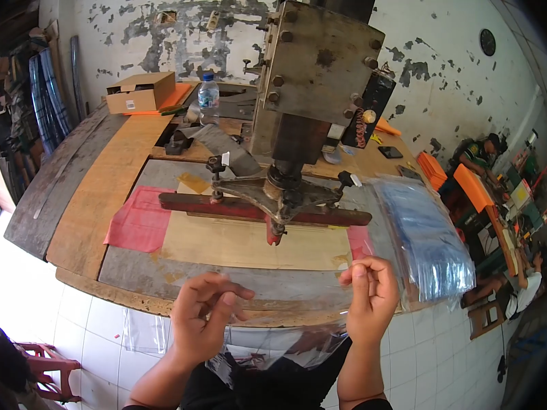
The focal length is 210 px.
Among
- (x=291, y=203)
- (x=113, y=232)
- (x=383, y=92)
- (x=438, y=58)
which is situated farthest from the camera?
(x=438, y=58)

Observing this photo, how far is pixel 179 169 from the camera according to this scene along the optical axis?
0.554 metres

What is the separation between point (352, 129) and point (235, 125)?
0.420 metres

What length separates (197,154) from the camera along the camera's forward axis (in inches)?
24.03

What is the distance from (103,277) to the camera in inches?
12.59

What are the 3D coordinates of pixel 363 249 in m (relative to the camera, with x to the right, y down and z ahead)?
(0.236, 0.116, 0.508)

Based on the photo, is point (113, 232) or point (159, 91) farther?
point (159, 91)

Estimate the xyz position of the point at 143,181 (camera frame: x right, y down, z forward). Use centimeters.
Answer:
(-35.8, -6.5, 49.8)

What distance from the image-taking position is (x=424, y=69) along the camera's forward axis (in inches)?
45.82

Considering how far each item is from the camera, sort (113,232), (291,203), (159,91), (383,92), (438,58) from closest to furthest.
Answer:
(291,203), (113,232), (383,92), (159,91), (438,58)

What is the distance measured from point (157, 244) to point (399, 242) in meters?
0.642

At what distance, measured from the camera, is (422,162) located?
180.3cm

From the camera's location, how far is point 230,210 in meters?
0.421

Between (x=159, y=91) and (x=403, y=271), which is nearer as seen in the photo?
(x=403, y=271)

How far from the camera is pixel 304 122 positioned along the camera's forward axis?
0.850ft

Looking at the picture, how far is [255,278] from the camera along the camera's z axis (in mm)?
412

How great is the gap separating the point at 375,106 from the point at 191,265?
621 mm

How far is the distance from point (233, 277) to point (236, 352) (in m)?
0.841

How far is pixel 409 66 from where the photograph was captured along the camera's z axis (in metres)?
1.162

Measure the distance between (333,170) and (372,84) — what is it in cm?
31.8

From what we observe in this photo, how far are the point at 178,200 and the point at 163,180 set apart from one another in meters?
0.171

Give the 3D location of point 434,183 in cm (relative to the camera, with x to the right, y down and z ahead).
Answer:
(164.2, -21.3, 166.2)
